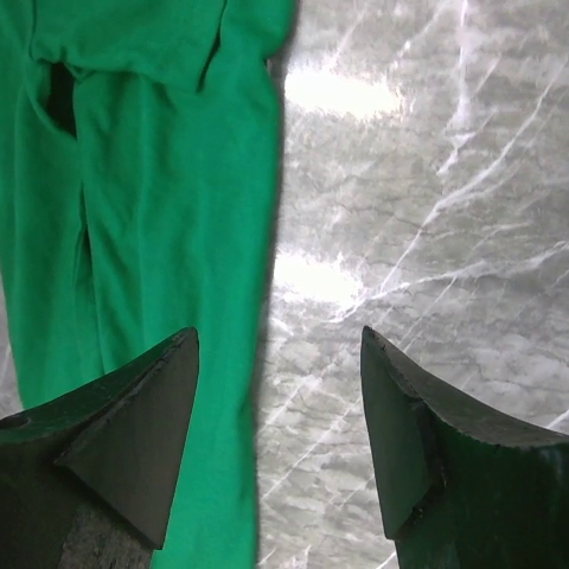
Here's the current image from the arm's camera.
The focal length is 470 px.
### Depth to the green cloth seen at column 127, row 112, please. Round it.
Approximately 24 centimeters.

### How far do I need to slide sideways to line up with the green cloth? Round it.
8 centimeters to the left.

